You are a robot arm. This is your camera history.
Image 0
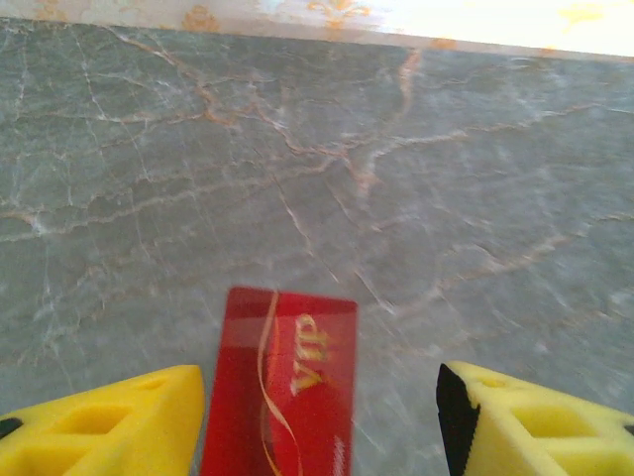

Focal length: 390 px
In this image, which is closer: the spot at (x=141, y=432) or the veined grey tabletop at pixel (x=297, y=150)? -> spot at (x=141, y=432)
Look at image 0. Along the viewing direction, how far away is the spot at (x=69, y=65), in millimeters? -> 174
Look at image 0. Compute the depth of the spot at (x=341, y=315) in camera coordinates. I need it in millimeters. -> 161
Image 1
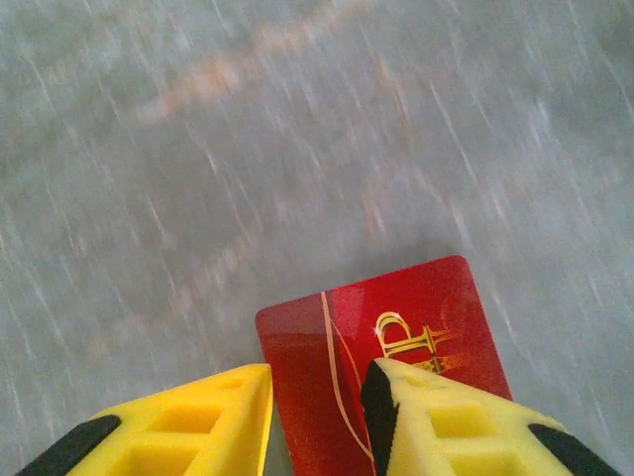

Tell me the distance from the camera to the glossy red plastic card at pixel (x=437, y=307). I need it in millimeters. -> 84
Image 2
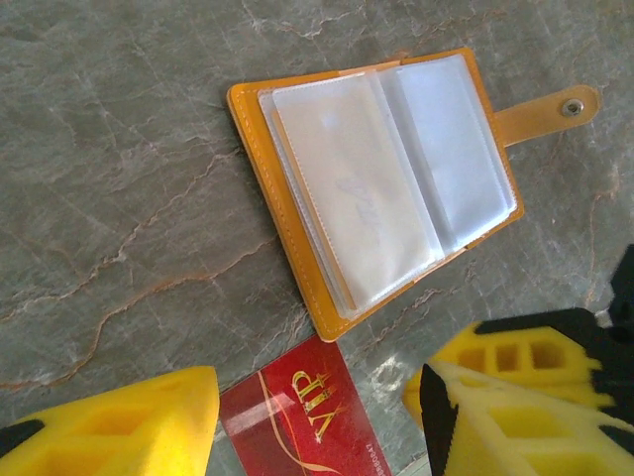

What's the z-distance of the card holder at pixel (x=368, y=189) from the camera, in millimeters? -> 170
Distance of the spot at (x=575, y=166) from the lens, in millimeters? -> 287
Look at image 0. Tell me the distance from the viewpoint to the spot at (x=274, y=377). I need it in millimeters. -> 148
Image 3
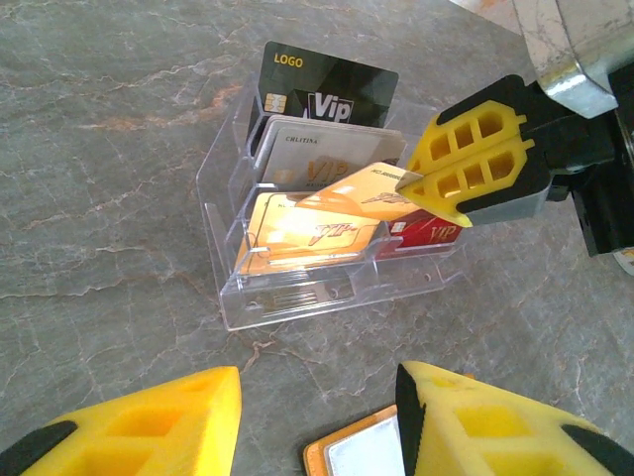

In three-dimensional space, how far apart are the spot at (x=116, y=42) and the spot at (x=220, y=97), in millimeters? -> 77
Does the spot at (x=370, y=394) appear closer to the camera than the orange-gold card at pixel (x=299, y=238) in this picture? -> no
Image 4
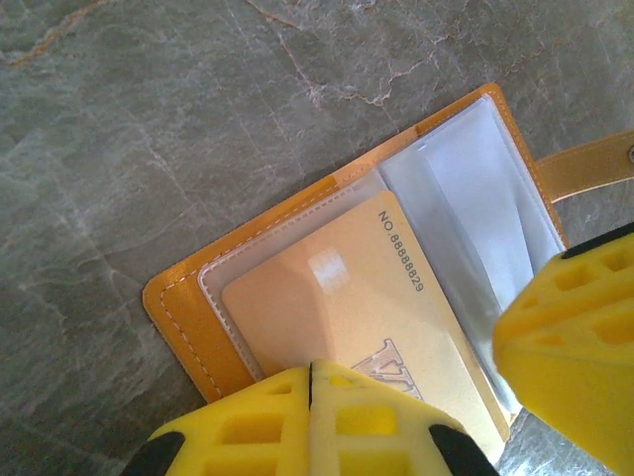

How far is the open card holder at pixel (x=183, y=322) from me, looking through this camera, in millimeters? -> 85
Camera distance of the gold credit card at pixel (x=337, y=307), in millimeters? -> 99
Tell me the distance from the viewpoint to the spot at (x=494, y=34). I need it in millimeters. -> 177
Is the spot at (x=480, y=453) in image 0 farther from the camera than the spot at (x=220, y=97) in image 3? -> no
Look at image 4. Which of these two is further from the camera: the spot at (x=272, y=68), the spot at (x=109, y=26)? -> spot at (x=272, y=68)
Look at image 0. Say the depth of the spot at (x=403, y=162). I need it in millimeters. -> 193
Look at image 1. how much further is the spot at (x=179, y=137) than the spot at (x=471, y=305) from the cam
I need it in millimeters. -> 22
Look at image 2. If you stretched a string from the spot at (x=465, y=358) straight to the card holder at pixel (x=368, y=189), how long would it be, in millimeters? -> 78
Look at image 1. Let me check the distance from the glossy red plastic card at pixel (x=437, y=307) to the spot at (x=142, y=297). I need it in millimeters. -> 76
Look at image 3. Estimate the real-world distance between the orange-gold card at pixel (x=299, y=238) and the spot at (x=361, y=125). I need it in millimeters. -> 75
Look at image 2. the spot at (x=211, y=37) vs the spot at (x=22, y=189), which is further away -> spot at (x=211, y=37)
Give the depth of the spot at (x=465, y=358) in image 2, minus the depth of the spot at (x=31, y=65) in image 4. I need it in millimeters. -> 68
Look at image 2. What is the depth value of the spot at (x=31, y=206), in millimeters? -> 114
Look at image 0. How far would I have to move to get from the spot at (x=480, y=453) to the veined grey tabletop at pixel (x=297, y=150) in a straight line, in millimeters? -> 144
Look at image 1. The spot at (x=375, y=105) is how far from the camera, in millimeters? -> 94
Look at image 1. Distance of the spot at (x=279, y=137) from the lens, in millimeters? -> 99
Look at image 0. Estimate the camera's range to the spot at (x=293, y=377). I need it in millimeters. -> 149
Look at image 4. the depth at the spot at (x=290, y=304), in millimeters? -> 94
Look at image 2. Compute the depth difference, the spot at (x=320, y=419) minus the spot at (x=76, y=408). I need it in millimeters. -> 83
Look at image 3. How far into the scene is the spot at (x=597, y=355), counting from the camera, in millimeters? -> 420
